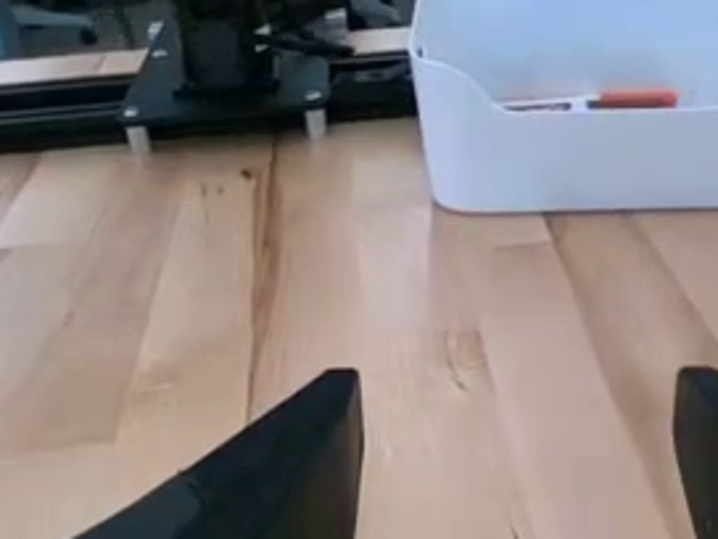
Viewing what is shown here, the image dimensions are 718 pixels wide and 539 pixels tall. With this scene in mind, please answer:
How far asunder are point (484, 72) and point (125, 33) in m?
2.143

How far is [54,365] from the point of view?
1.173ft

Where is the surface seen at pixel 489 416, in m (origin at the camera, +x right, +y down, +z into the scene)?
(0.048, 0.053, 0.306)

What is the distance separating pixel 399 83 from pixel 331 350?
0.790 ft

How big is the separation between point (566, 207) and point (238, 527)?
0.369m

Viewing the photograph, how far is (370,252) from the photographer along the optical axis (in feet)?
1.337

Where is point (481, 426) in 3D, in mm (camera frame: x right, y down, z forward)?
(44, 56, 301)

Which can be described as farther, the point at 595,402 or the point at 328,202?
the point at 328,202

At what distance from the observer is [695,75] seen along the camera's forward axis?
1.585ft

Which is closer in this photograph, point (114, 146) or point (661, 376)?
point (661, 376)

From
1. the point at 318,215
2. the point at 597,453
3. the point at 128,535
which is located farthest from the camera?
the point at 318,215

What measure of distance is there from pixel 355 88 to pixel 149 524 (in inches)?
18.96

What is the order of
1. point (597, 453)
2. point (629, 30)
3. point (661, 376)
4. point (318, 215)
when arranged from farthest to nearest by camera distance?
1. point (629, 30)
2. point (318, 215)
3. point (661, 376)
4. point (597, 453)

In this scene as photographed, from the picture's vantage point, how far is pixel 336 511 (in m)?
0.092

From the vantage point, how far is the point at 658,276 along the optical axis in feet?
1.207

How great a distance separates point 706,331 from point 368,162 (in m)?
0.222

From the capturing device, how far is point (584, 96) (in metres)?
0.509

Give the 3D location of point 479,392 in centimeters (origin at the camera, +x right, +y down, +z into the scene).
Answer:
(4.5, 4.6, 31.8)

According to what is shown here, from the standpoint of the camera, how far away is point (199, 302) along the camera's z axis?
38.6 centimetres

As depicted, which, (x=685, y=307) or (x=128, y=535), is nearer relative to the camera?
(x=128, y=535)

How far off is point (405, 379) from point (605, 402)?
7.6cm

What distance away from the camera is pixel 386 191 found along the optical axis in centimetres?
45.8

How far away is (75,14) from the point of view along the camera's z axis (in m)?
2.629
